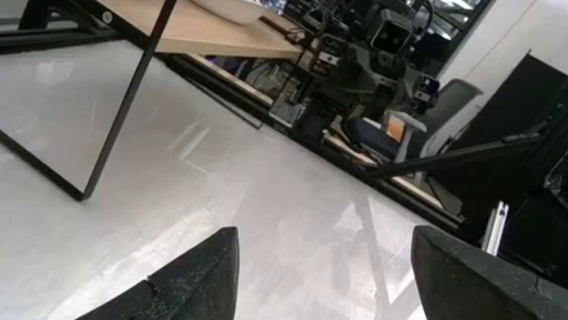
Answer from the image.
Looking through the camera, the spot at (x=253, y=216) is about 18.1 in away.
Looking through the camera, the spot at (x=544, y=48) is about 184.7 in away.
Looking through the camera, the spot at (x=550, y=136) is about 28.0 in away.
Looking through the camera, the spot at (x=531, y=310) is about 2.4 in away.
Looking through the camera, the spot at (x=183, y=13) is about 15.9 in away.
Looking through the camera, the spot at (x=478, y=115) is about 184.5 in away.
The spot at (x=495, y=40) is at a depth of 197.0 in.
